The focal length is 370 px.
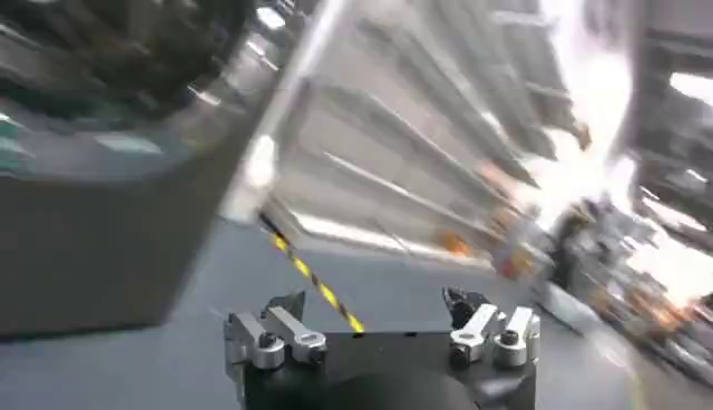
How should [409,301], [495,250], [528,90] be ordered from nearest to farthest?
[409,301] → [528,90] → [495,250]

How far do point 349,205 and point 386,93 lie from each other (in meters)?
0.703

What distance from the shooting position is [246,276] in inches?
45.64

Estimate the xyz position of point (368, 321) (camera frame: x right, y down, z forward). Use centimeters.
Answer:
(2.7, 39.5, 133.6)

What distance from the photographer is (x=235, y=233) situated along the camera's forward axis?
4.696ft

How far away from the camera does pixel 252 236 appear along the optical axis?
59.09 inches

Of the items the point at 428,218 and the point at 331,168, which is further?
the point at 428,218

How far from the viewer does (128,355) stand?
2.125 ft

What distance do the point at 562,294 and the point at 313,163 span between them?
3100mm

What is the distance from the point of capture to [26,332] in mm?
563

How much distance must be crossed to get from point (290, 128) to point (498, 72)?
1.572 metres

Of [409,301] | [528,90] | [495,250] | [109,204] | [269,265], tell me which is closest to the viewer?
[109,204]

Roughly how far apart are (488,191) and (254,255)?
2.622 meters

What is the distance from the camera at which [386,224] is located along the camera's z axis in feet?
8.708

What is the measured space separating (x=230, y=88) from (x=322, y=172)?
4.807 ft

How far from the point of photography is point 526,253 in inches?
178.13

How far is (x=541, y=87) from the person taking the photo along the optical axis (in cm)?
269.2

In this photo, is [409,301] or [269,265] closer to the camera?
[269,265]

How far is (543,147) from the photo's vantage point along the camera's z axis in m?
3.644

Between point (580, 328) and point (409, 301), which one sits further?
point (580, 328)

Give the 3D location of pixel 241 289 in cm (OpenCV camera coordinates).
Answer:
(-34.6, 22.2, 106.5)

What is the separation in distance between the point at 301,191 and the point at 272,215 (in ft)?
1.060

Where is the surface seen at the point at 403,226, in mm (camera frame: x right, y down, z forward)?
(330, 112, 2832)
